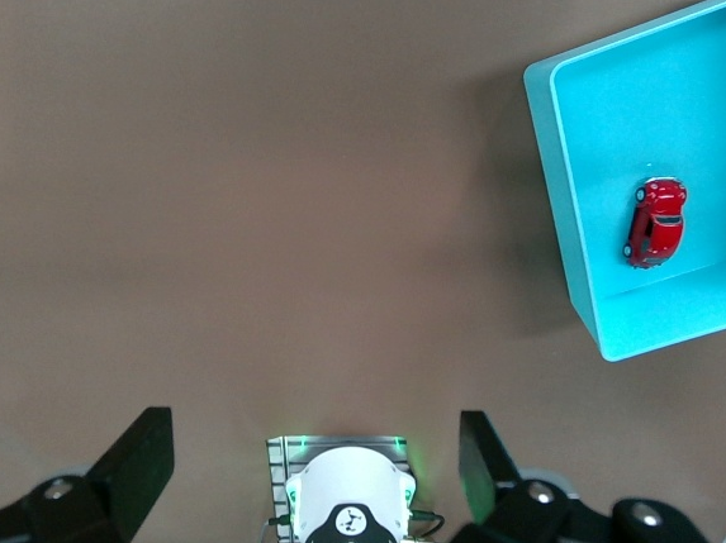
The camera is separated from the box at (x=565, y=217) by 50 cm.
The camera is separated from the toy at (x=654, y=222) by 54 cm.
